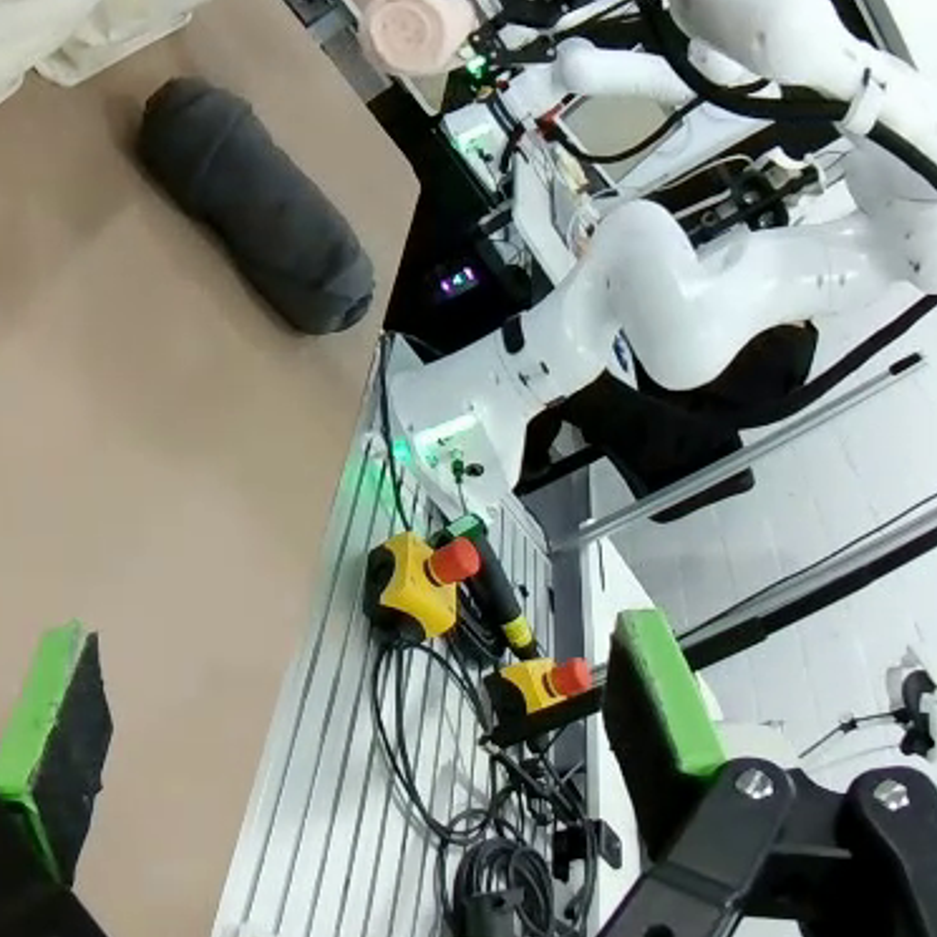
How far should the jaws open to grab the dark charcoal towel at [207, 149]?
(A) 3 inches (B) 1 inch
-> A
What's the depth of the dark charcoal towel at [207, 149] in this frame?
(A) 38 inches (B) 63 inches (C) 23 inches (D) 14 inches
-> C
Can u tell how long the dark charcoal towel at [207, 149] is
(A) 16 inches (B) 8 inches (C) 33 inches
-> B
